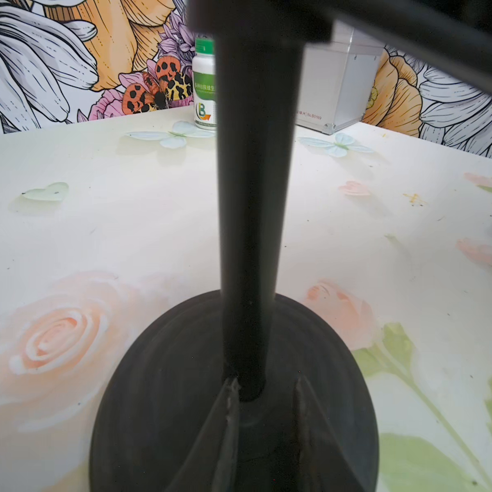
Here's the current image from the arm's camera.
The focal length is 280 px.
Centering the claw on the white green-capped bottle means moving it 8.8cm left and 11.5cm up.
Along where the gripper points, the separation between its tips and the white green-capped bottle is 37.7cm.
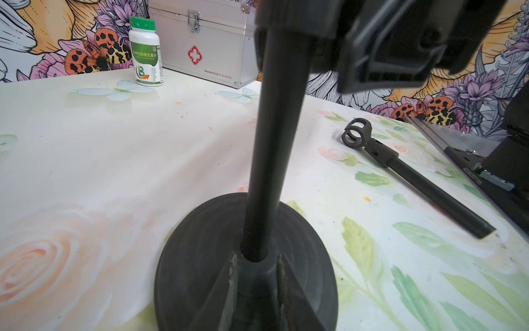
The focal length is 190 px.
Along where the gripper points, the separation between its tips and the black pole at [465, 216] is 8.8cm.
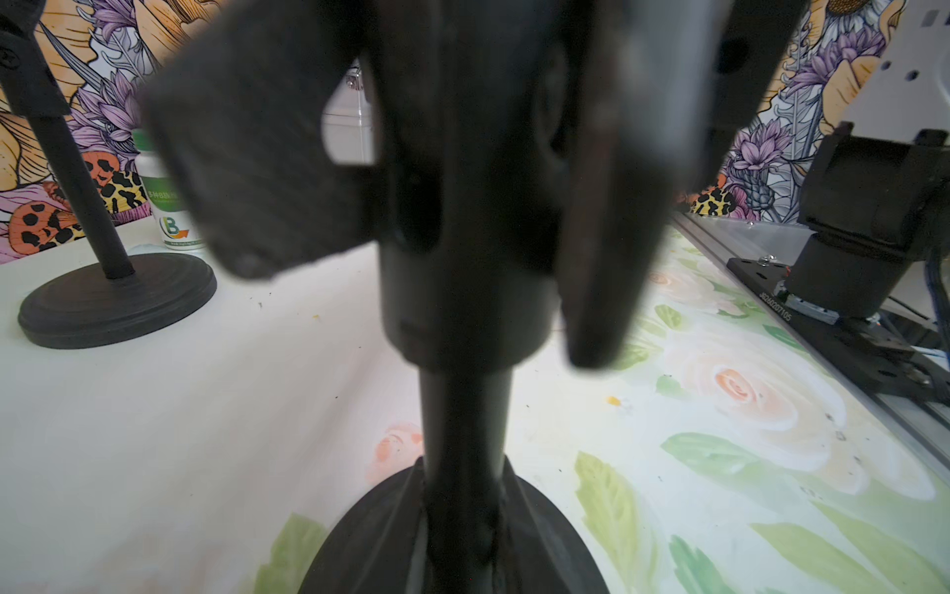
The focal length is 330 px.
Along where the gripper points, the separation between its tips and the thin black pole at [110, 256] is 18.0cm.
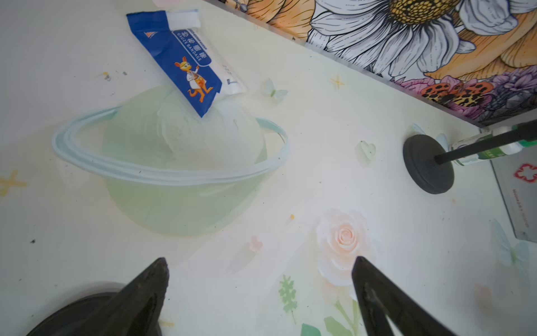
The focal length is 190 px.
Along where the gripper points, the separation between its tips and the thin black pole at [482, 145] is 22.8cm.
